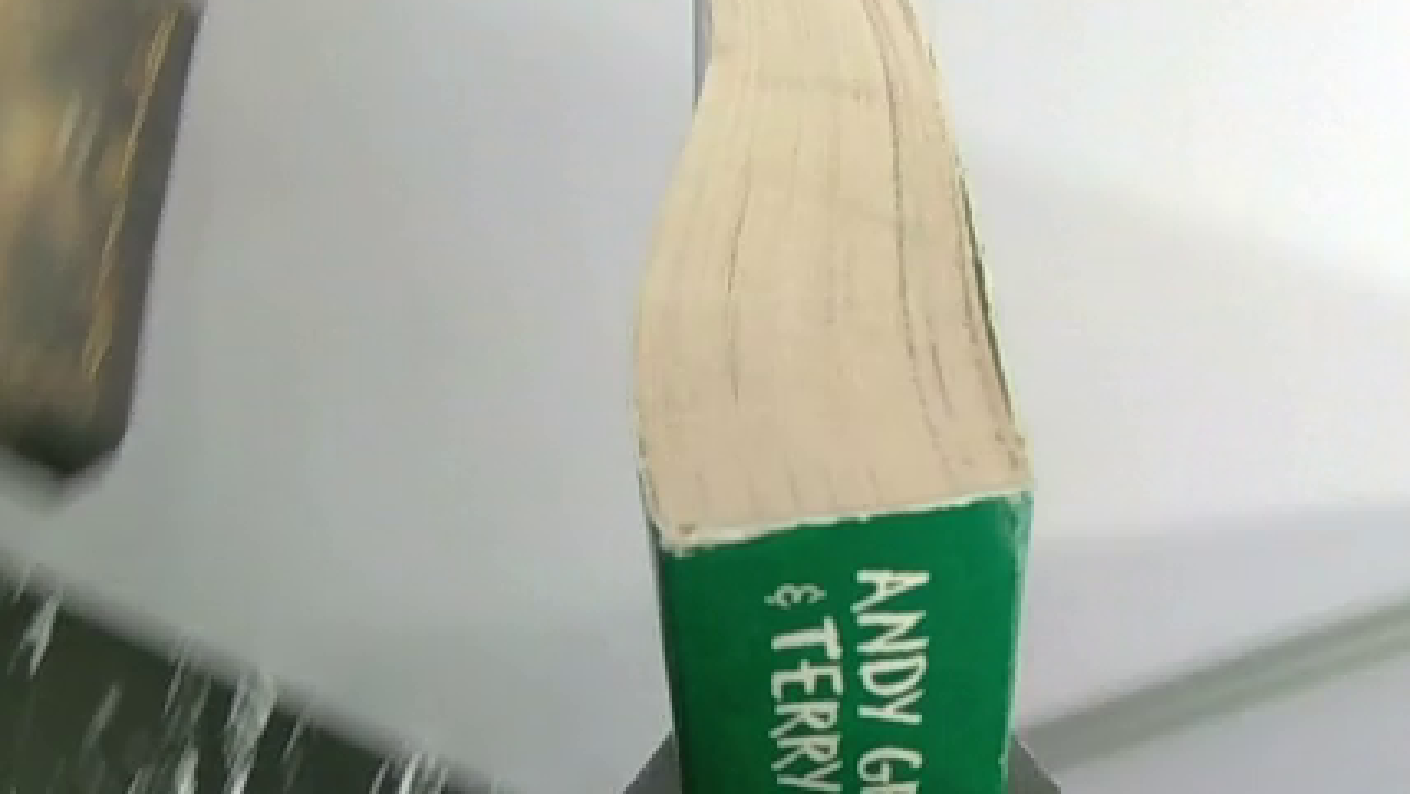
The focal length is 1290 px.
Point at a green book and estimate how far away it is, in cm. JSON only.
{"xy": [835, 466], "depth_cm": 7.4}
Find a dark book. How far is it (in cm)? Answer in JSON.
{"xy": [8, 28], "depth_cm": 23.8}
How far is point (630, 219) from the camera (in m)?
0.533
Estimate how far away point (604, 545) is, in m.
0.714
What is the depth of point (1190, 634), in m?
0.903
